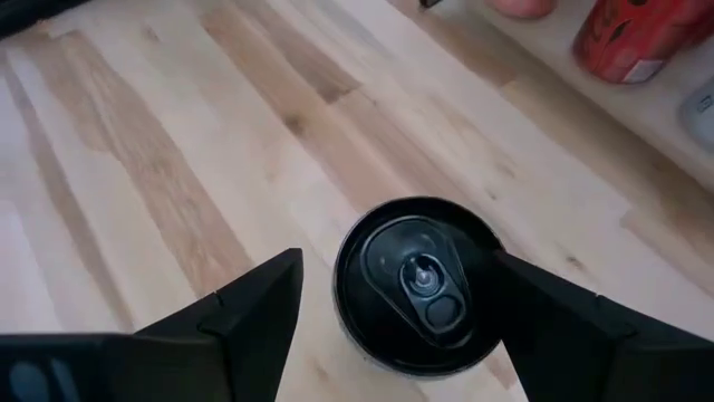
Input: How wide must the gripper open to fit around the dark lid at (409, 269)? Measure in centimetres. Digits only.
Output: 4.4
